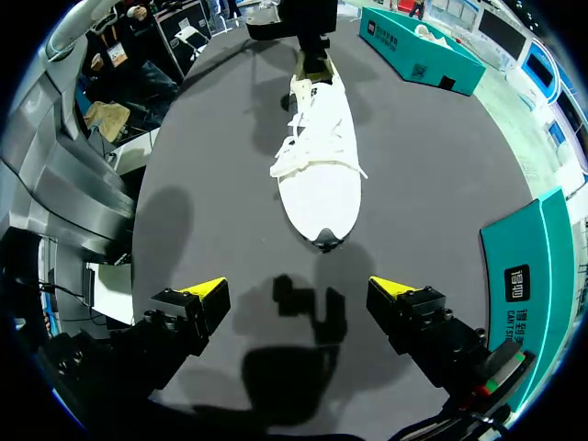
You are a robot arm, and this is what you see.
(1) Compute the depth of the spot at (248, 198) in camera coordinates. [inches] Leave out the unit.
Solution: 10.7
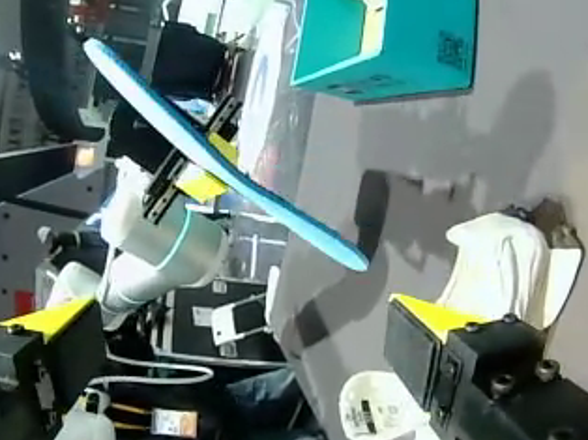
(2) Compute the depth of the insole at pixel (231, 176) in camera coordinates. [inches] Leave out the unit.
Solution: 9.8
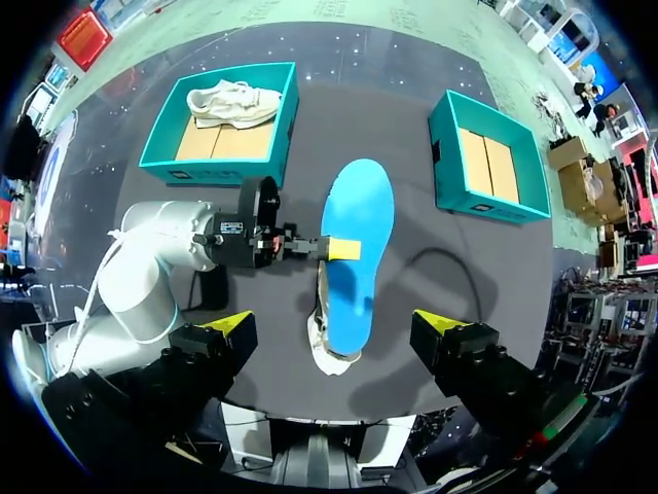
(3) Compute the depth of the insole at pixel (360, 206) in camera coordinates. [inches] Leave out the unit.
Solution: 10.4
